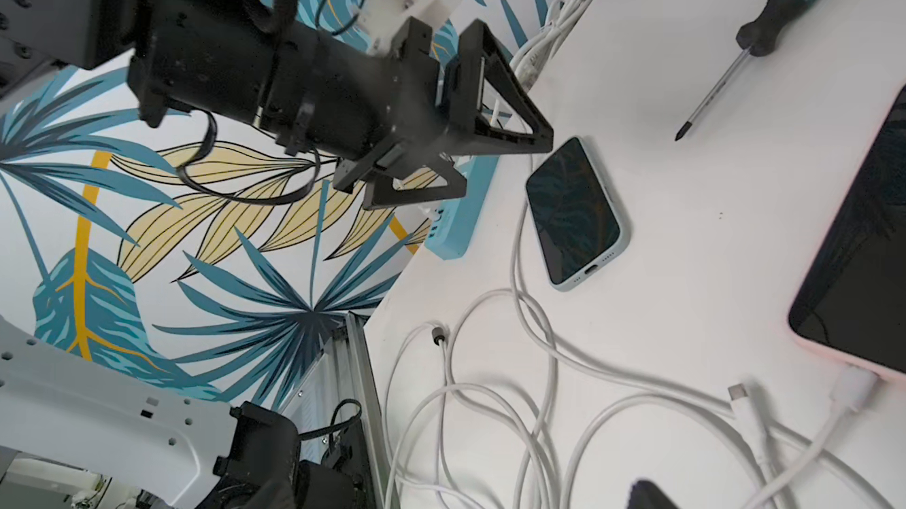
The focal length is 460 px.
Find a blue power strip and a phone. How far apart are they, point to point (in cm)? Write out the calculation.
Blue power strip: pixel (456, 217), depth ≈ 53.4 cm
Phone: pixel (583, 234), depth ≈ 37.8 cm
Gap across the image ≈ 10.7 cm
Depth gap = 53.4 - 37.8 = 15.6 cm
Total distance = √(gap across the image² + depth gap²) = √(10.7² + 15.6²) = 18.9 cm
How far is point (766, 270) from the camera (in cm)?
26.0
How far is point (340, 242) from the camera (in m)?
0.68
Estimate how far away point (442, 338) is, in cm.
47.4
